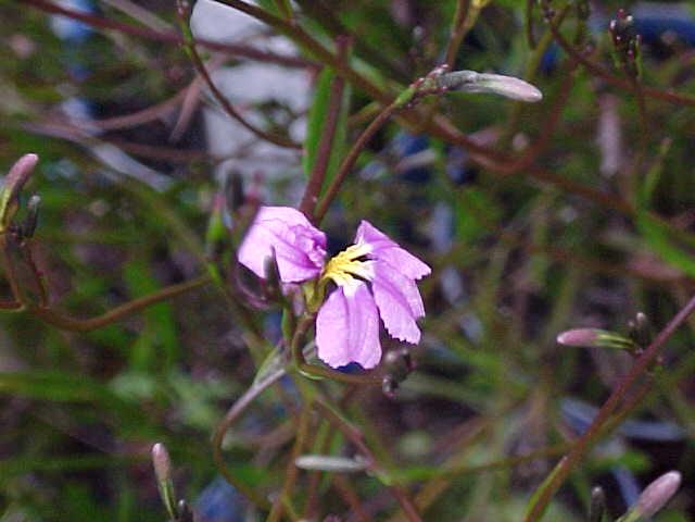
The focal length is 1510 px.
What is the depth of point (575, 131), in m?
0.255
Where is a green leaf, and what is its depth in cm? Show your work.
Pixel: (319, 123)
Edge pixels: (324, 185), (331, 69)
Apparent span = sqrt((331 - 324)^2 + (185 - 69)^2) = 116 px
Physical span: about 1.5 cm
Distance = focal length * physical span / apparent span = 1510 * 1.5 / 116 = 19.5 cm
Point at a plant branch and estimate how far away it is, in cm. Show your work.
Pixel: (117, 310)
Edge pixels: (37, 317), (211, 282)
Apparent span = sqrt((211 - 37)^2 + (317 - 282)^2) = 177 px
Physical span: about 2.2 cm
Distance = focal length * physical span / apparent span = 1510 * 2.2 / 177 = 18.8 cm
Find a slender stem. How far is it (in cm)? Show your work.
Pixel: (326, 138)
Edge pixels: (308, 216), (345, 40)
Apparent span = sqrt((345 - 308)^2 + (216 - 40)^2) = 180 px
Physical span: about 2.2 cm
Distance = focal length * physical span / apparent span = 1510 * 2.2 / 180 = 18.5 cm
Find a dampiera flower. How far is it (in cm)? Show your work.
Pixel: (354, 281)
Edge pixels: (254, 222), (419, 337)
Apparent span = sqrt((419 - 254)^2 + (337 - 222)^2) = 201 px
Physical span: about 2.1 cm
Distance = focal length * physical span / apparent span = 1510 * 2.1 / 201 = 15.8 cm
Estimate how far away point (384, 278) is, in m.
0.159
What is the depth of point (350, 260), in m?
0.161
